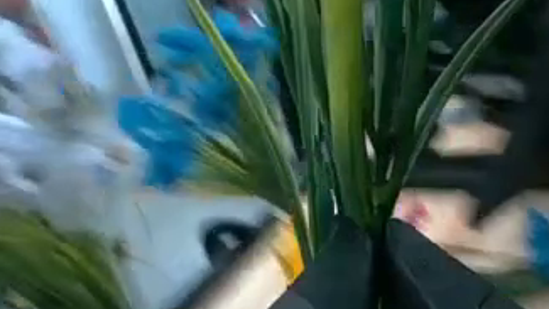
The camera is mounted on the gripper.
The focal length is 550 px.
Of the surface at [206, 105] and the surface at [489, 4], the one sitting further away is the surface at [206, 105].
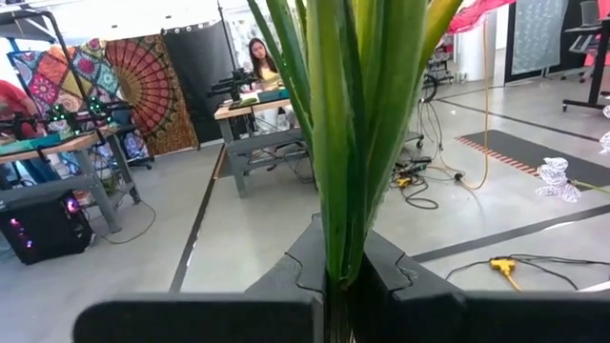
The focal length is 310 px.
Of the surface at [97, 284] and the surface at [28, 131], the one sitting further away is the surface at [28, 131].
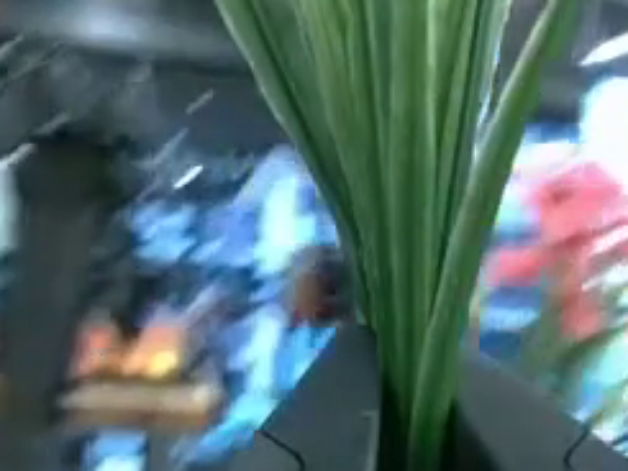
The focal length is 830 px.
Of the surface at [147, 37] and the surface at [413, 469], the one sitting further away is the surface at [147, 37].
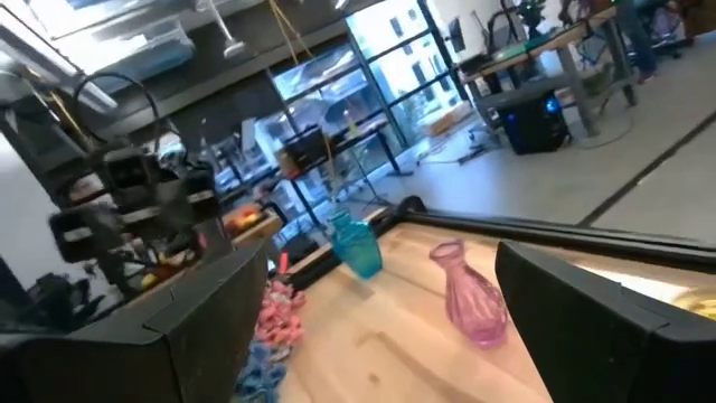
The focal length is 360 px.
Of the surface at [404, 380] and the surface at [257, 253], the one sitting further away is the surface at [404, 380].
